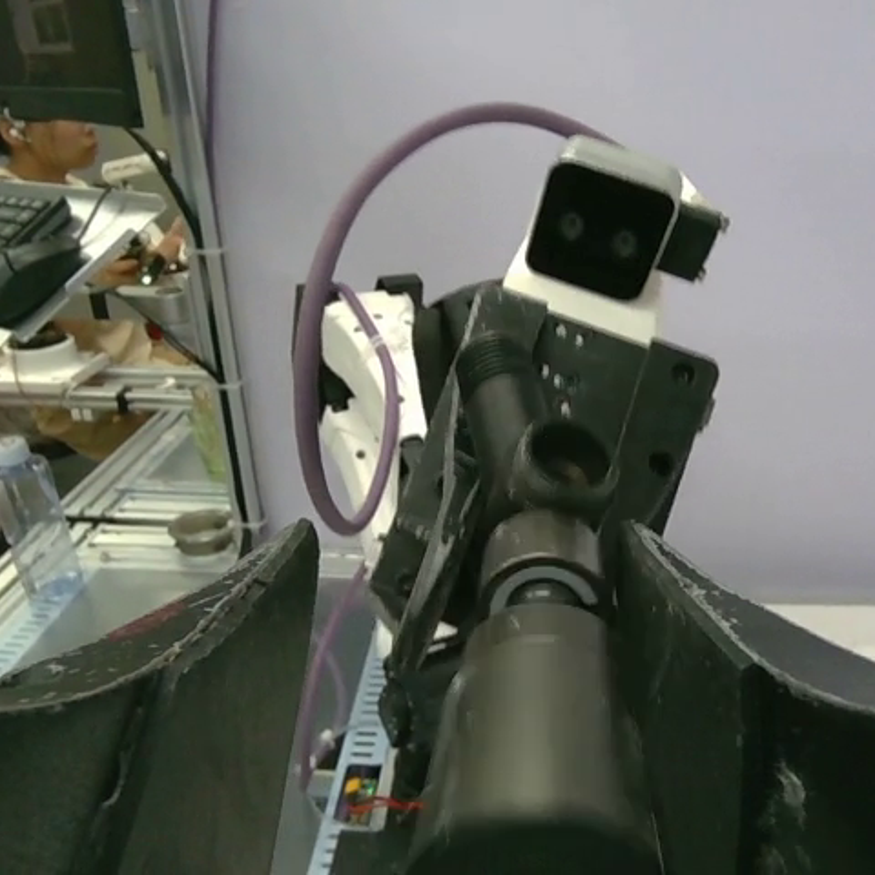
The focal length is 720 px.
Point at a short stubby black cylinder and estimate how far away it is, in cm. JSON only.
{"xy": [535, 779], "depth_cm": 8.7}
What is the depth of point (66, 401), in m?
1.217
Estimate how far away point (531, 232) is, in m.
0.235
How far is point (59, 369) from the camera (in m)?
1.218
